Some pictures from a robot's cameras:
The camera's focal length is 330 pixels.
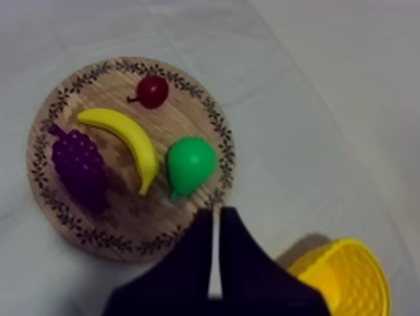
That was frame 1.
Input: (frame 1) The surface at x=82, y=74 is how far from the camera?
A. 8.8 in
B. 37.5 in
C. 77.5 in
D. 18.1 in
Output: D
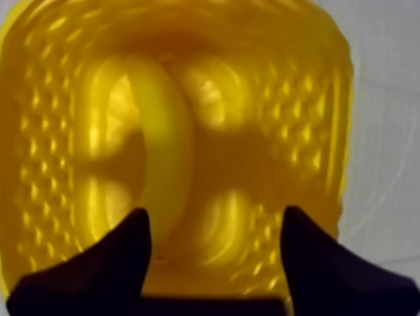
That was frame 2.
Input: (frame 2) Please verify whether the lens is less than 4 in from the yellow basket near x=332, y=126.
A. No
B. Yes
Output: A
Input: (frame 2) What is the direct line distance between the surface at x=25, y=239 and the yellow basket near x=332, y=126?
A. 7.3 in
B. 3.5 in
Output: A
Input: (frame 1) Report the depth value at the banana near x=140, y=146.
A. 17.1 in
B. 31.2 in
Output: A
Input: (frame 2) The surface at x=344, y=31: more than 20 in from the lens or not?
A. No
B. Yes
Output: A
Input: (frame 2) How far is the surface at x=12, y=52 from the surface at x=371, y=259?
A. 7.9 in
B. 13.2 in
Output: B
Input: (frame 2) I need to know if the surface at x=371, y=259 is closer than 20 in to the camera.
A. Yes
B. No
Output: A
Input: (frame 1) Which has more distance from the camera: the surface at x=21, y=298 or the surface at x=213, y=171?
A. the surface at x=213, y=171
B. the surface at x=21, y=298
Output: A
